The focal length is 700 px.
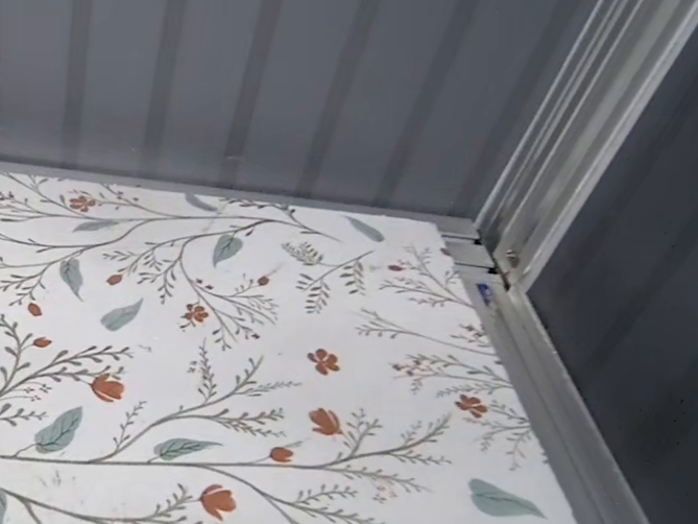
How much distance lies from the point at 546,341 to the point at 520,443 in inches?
5.88

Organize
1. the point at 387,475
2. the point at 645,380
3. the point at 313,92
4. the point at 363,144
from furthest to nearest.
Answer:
the point at 363,144, the point at 313,92, the point at 645,380, the point at 387,475

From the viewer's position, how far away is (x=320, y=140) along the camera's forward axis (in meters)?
0.51

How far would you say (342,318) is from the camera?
417mm

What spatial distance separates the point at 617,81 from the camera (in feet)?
1.66

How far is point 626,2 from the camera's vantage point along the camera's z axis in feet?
1.62

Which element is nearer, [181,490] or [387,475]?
[181,490]

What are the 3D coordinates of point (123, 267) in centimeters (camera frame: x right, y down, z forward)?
(-12.5, 0.1, 38.9)

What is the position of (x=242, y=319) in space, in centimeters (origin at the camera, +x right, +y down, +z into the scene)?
(-5.7, 2.9, 38.7)

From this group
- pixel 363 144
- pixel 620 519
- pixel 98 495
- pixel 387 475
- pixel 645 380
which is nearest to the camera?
pixel 98 495

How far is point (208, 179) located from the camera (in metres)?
0.51

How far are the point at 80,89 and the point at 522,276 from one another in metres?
0.32

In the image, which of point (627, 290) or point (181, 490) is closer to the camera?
point (181, 490)

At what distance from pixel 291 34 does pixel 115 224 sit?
0.15 metres

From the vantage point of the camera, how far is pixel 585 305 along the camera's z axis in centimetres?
51.6

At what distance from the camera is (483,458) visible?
370 mm

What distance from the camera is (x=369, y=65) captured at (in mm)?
492

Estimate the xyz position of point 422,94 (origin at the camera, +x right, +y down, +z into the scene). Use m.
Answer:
(0.037, -0.098, 0.512)

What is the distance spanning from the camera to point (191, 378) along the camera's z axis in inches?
13.49

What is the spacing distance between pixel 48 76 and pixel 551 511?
0.36 meters

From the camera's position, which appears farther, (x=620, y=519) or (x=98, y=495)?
(x=620, y=519)

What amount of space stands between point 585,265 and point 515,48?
133mm

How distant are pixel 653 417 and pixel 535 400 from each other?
2.26 inches
